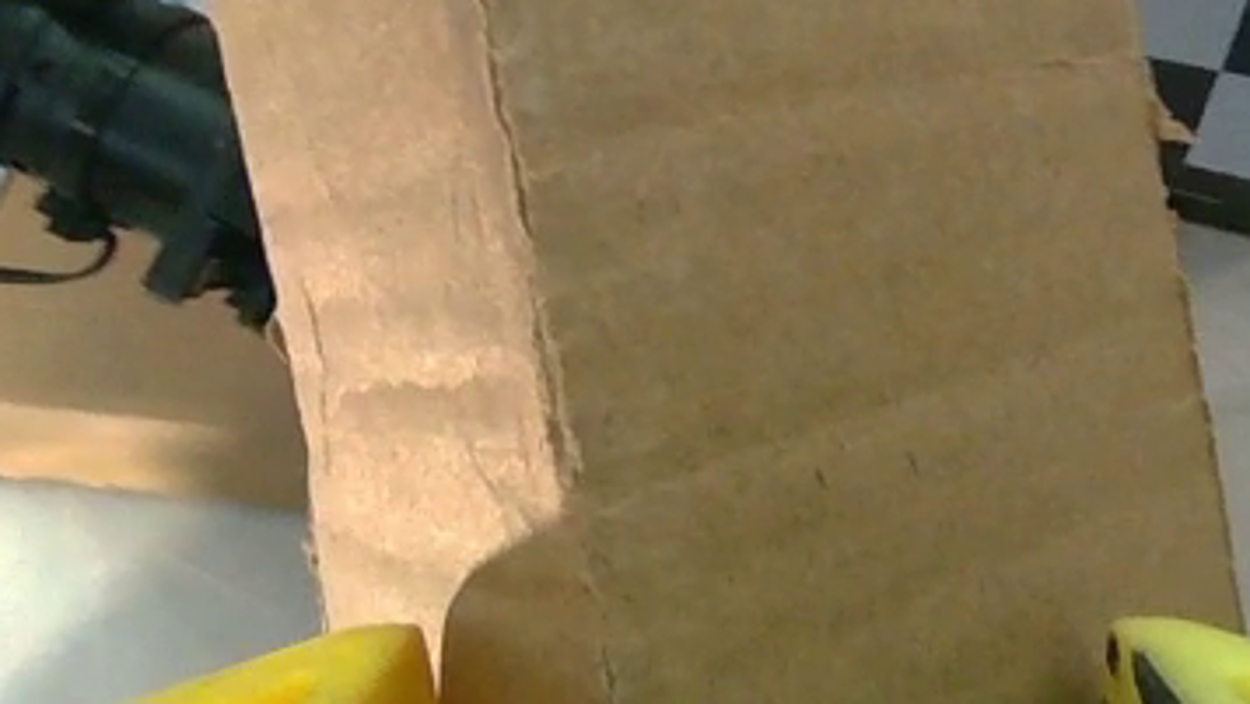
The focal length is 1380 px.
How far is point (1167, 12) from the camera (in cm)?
50.4
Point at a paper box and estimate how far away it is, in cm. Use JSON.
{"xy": [726, 211], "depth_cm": 8.8}
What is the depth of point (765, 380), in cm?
8.9
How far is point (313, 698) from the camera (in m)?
0.079
